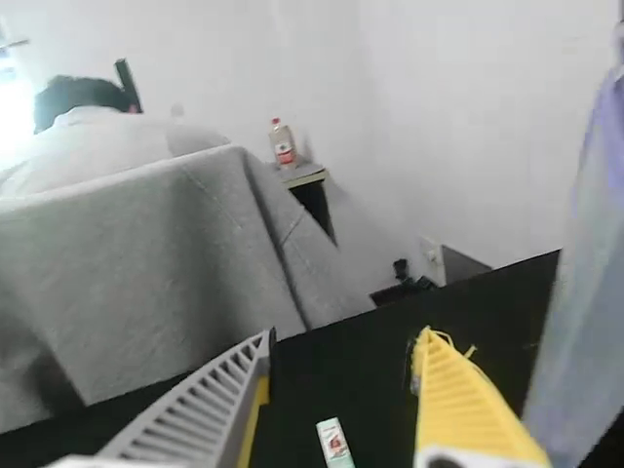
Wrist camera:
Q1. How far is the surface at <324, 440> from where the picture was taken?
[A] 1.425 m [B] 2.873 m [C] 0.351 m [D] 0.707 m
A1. [C] 0.351 m

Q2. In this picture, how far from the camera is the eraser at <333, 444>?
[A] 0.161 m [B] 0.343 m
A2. [B] 0.343 m

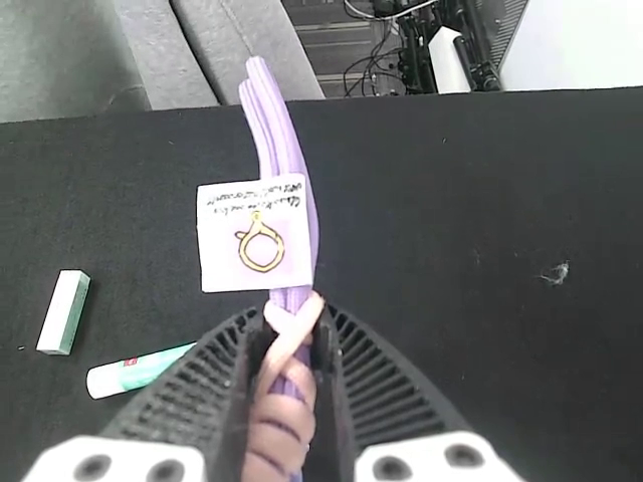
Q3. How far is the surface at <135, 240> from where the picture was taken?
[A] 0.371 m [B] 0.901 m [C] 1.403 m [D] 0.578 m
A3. [A] 0.371 m

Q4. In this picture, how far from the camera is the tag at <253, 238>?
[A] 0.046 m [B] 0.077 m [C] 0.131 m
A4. [C] 0.131 m

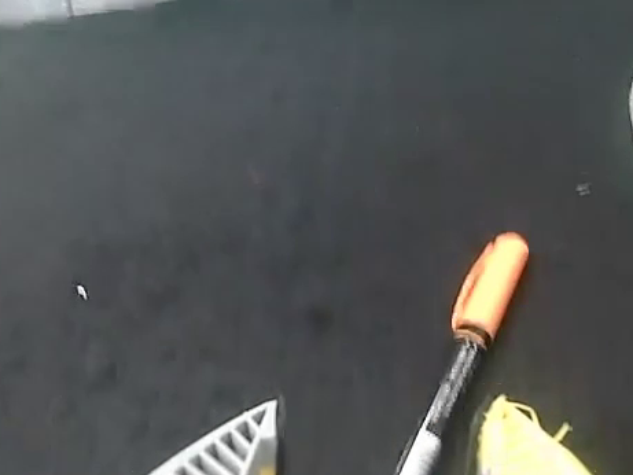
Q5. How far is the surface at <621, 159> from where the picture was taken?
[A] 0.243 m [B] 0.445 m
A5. [A] 0.243 m

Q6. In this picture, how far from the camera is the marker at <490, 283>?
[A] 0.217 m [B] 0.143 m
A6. [A] 0.217 m

